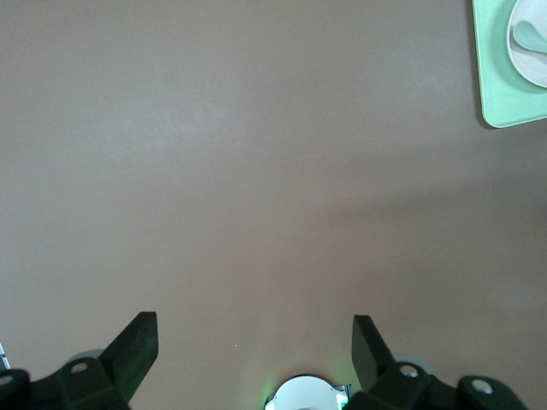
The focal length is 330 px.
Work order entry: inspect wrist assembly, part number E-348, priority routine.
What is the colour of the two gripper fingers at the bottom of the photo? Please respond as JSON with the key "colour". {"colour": "black"}
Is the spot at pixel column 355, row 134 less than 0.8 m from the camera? yes
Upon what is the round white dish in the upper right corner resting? The round white dish is resting on a mint green tray.
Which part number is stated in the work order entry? E-348
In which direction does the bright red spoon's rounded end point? The spoon is pale green, not red; its rounded end points left.
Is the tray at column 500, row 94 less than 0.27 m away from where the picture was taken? no
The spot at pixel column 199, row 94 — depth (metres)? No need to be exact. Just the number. 0.61
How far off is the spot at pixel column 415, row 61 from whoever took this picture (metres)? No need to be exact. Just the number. 0.59
